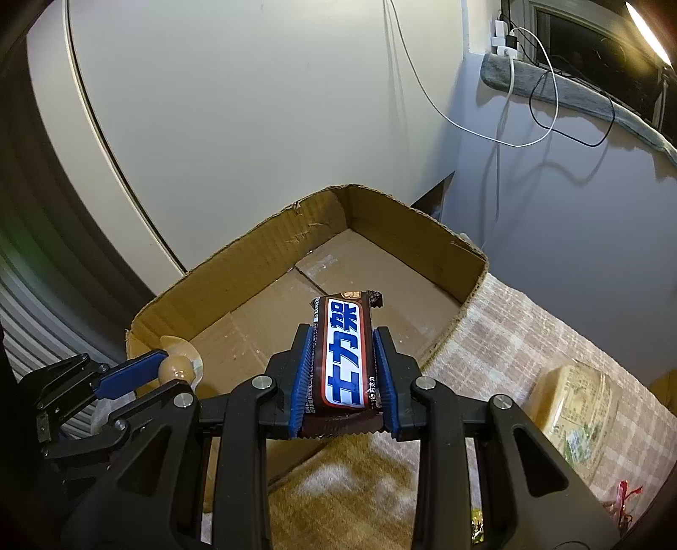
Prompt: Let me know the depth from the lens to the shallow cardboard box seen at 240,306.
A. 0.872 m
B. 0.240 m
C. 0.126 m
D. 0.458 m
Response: B

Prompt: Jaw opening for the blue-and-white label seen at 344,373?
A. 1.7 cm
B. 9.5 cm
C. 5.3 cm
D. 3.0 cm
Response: A

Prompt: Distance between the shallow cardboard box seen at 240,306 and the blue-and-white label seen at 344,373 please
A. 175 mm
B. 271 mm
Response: A

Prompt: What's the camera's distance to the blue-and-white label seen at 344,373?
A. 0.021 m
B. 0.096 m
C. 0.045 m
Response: B

